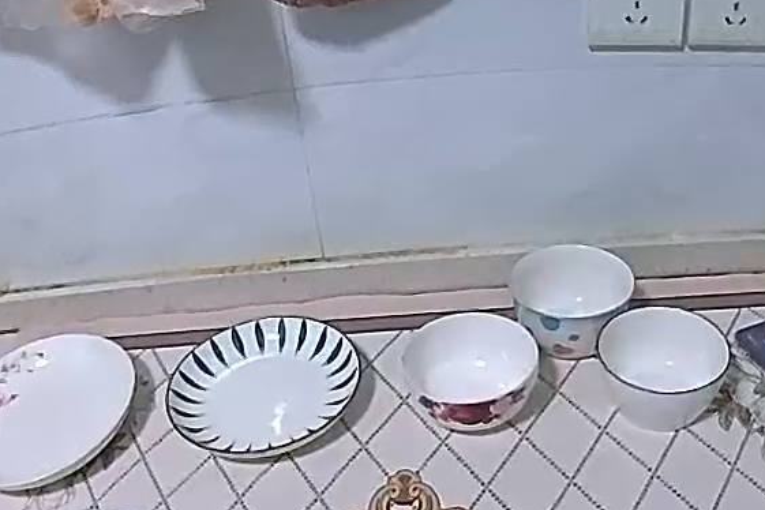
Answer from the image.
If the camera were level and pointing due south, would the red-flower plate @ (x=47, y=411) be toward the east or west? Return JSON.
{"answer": "east"}

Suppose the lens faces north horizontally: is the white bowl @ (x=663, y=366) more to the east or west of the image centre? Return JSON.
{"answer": "east"}

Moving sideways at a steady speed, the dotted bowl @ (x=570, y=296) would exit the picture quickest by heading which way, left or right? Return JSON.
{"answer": "right"}

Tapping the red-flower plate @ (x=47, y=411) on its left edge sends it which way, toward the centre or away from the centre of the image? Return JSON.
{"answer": "toward the centre"}

